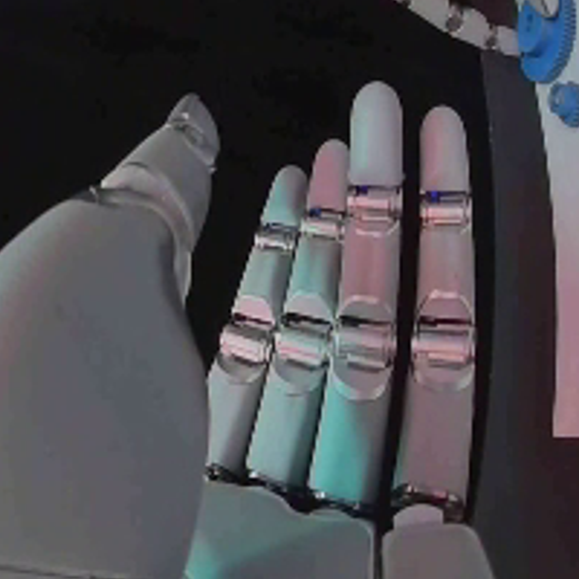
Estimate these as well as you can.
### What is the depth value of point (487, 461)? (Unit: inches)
11.7 inches.

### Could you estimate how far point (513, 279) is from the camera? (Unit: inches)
12.4 inches.

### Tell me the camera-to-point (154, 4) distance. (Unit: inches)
18.8 inches.

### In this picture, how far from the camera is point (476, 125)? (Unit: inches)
14.5 inches.

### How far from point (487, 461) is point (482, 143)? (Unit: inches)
8.8 inches.

